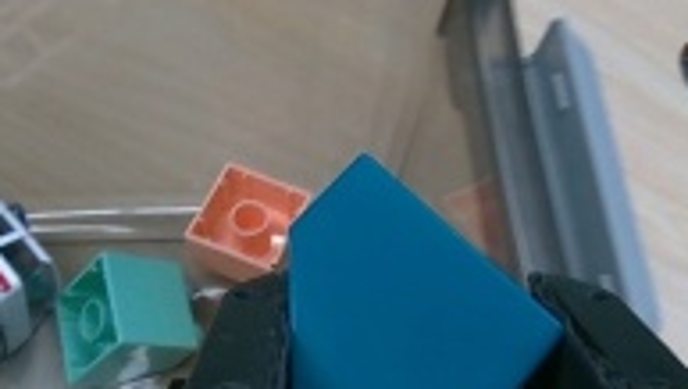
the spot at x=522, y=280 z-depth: 0.138 meters
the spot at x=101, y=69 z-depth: 0.271 meters
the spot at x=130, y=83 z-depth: 0.279 meters
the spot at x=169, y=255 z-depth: 0.275 meters
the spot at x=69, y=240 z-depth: 0.276 meters
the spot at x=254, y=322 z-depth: 0.088 meters
